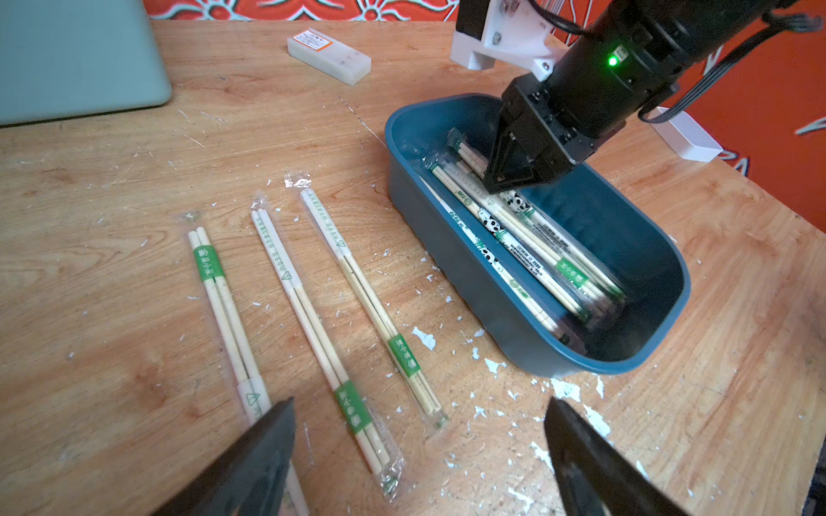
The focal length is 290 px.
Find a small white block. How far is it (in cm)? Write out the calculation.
Location: (328, 56)
Edge pixels: (292, 37), (366, 75)
Size in the image = √((366 − 292)² + (75 − 37)²) = 83 px
Actual size ≈ 10.2 cm
Distance = focal length × actual size / size in the image = 290 × 10.2 / 83 = 35.6 cm
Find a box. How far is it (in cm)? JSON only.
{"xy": [446, 250], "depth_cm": 22.3}
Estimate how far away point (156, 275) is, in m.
0.195
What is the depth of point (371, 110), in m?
0.352
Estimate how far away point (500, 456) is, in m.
0.182
